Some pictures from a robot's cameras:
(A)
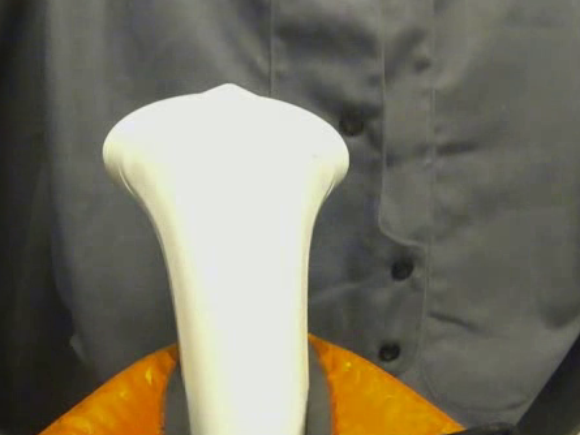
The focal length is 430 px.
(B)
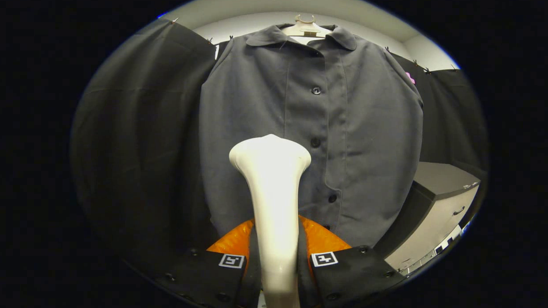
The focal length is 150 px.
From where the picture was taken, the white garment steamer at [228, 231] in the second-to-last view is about 123 mm away.
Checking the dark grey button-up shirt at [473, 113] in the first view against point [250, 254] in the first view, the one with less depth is point [250, 254] in the first view.
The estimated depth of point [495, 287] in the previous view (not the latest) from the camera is 273 mm.
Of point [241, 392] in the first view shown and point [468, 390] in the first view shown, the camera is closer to point [241, 392] in the first view shown.
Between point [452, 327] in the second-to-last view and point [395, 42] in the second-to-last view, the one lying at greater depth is point [452, 327] in the second-to-last view.
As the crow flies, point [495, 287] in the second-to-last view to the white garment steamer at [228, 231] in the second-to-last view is 227 mm.
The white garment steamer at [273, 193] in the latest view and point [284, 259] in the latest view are 65 mm apart.
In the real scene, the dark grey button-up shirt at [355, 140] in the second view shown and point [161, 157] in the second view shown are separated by 819 mm, point to point.
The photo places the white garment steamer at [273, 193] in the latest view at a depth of 117 mm.
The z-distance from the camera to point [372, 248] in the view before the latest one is 267 mm.
